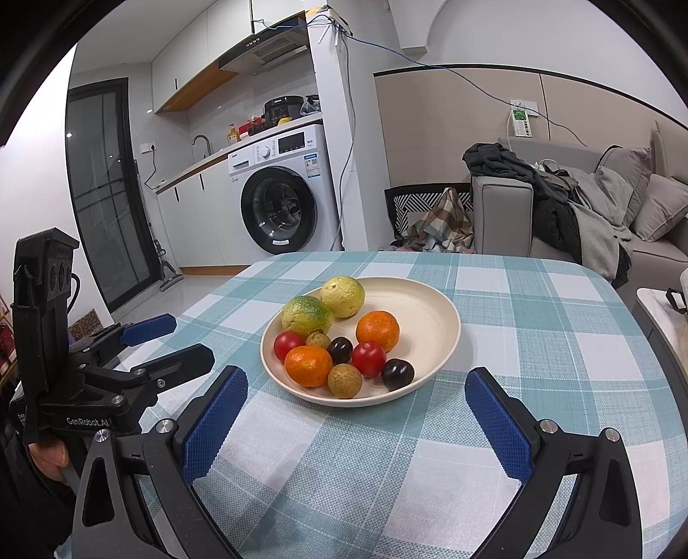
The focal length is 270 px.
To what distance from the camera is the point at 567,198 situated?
699mm

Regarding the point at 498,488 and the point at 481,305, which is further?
the point at 481,305

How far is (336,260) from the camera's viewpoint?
0.486 meters

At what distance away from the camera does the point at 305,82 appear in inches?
53.27

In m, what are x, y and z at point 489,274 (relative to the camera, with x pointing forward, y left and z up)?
(0.354, -0.197, 0.033)

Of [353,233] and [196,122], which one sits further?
[196,122]

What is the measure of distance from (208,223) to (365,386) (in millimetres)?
1846

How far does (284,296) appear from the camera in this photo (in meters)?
0.394

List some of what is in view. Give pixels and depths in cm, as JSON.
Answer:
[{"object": "cream plate", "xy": [430, 318], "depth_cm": 27.4}, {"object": "washing machine", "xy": [279, 202], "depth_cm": 143.8}]

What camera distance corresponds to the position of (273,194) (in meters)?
1.375

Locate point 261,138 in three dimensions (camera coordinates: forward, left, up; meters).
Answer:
(1.127, 0.492, 0.828)

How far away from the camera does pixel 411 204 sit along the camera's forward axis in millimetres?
1523

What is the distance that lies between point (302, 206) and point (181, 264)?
5.140 feet

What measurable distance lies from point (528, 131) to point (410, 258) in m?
1.358

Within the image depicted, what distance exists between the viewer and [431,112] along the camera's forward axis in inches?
48.40

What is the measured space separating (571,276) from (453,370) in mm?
284

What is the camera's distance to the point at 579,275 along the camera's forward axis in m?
0.305

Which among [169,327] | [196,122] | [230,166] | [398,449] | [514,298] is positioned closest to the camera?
[398,449]
